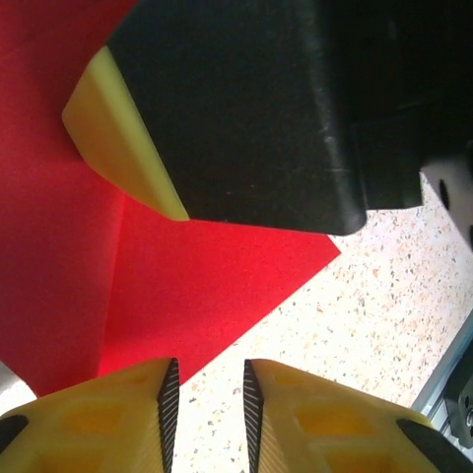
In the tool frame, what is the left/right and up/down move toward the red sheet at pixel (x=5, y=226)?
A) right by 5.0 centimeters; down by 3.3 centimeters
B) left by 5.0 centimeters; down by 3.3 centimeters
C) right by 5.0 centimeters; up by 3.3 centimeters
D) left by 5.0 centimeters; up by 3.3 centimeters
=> D)
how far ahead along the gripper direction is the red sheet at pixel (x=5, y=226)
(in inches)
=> 0.6 inches
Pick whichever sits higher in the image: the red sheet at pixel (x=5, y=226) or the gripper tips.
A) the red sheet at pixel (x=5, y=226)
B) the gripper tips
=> A)
